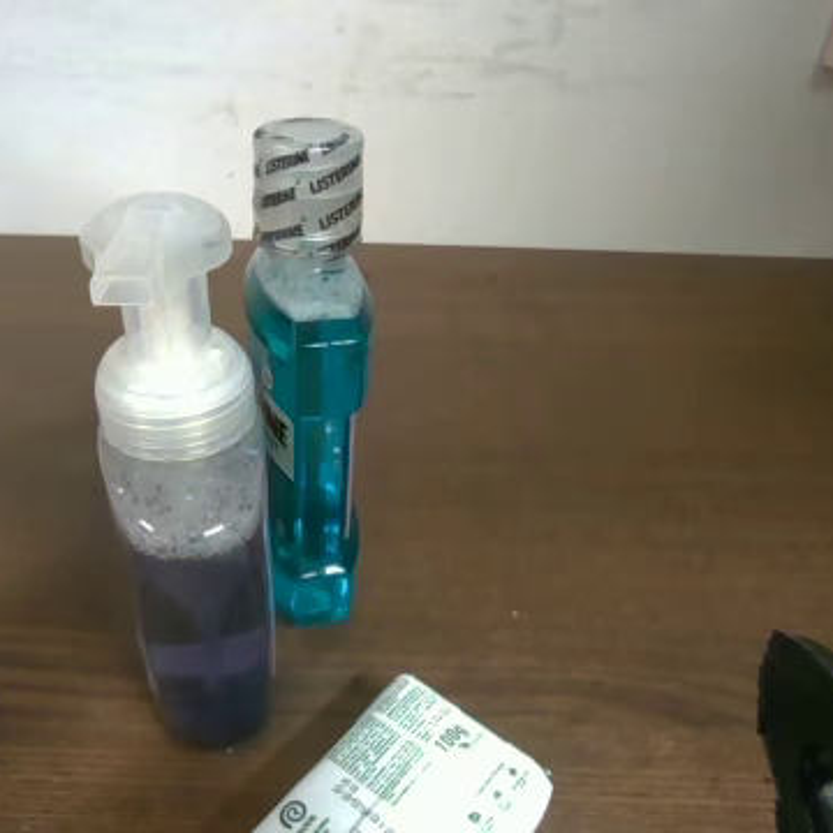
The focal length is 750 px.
i need the depth for the teal mouthwash bottle seen at [311, 320]
21.1 centimeters.
Is the foam pump bottle seen at [181, 454] more than 2 centimeters in width?
Yes.
Need depth of the foam pump bottle seen at [181, 454] from the camera.
18.6 centimeters.
Depth of the white packet seen at [419, 773] from the viewer?
20.7 centimeters.
